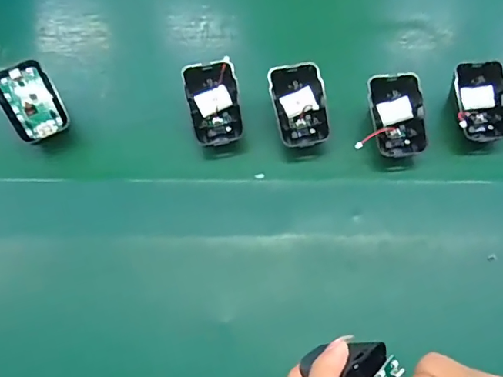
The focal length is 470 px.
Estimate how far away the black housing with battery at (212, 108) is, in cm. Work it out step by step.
Edge pixels: (205, 63), (223, 146)
Real span ≈ 7.2 cm
Apparent span = √((223 - 205)² + (146 - 63)²) = 85 px
Distance = focal length · real span / apparent span = 470 · 7.2 / 85 = 39.8 cm
